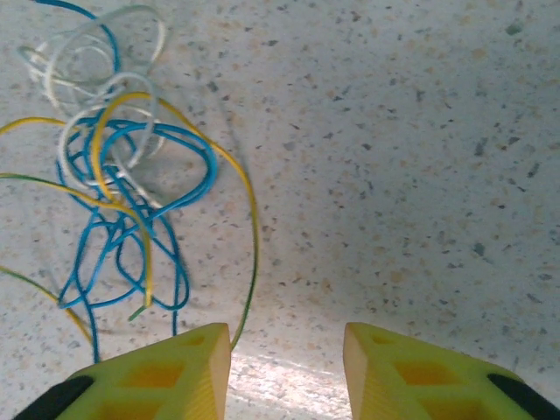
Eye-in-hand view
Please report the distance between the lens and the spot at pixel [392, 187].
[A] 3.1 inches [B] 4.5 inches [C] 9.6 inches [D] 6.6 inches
[B] 4.5 inches
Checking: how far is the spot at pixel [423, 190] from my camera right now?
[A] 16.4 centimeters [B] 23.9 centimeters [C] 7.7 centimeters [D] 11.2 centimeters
[D] 11.2 centimeters
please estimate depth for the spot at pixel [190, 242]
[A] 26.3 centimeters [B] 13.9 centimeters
[B] 13.9 centimeters
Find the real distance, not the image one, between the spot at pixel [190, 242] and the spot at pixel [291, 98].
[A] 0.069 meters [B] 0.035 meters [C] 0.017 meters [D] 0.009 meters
[A] 0.069 meters
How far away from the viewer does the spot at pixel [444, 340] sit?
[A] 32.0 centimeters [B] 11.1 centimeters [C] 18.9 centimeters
[B] 11.1 centimeters
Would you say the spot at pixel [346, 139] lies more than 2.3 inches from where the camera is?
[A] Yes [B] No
[A] Yes
